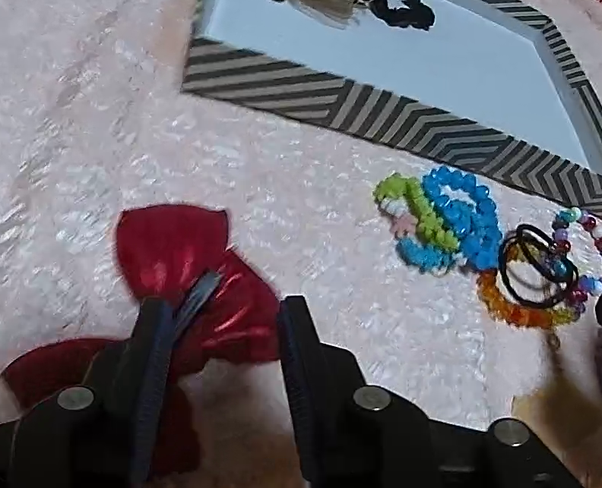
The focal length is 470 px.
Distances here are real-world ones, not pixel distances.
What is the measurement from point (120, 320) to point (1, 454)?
101 millimetres

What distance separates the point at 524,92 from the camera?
352 millimetres

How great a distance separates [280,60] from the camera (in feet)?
0.677

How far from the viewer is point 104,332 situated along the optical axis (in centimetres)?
15.8

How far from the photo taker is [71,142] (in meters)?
0.189

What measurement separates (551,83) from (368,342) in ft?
1.116

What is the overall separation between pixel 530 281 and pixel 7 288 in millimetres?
264

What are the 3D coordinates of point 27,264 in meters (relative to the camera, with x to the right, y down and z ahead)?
(-0.104, 0.010, 0.157)

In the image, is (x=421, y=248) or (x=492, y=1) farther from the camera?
(x=492, y=1)

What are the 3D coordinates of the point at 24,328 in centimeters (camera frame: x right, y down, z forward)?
(-9.8, 3.3, 14.6)

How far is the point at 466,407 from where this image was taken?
0.197 m

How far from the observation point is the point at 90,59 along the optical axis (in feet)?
0.710

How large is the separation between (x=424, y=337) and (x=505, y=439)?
0.451ft

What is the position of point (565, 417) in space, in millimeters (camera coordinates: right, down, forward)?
(146, 97, 213)

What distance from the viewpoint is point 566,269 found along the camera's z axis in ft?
0.811

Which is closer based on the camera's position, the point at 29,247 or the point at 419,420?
the point at 419,420

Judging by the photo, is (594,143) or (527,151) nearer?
(527,151)

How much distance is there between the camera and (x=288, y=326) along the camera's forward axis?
10.8 centimetres

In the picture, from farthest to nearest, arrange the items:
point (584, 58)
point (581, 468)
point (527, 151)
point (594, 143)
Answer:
point (584, 58), point (594, 143), point (527, 151), point (581, 468)

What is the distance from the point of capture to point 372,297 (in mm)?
207

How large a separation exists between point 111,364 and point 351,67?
0.810 feet

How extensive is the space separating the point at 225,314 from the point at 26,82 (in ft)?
0.512

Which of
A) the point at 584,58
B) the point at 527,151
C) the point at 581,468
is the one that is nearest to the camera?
the point at 581,468
